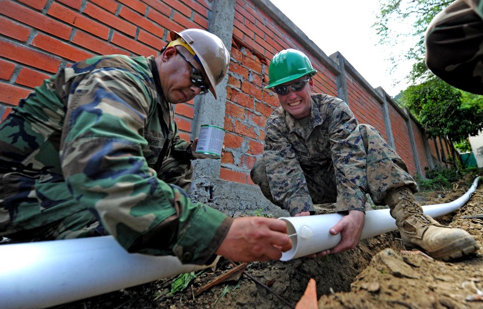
**Question:** how wide the tan combat boot is?
**Answer:** roughly 12.1 cm

**Question:** If you measured from the camera, would the sleeve cuff seen at (203, 236) or the tan combat boot be closer?
**Answer:** the sleeve cuff

**Question:** Give me a length estimate for the tan combat boot.
**Answer:** roughly 32.1 cm

**Question:** Along its longest axis, how long is the sleeve cuff seen at (203, 236)?
**Answer:** roughly 13.2 cm

**Question:** What is the depth value of the green hard hat?
**Answer:** roughly 134.5 cm

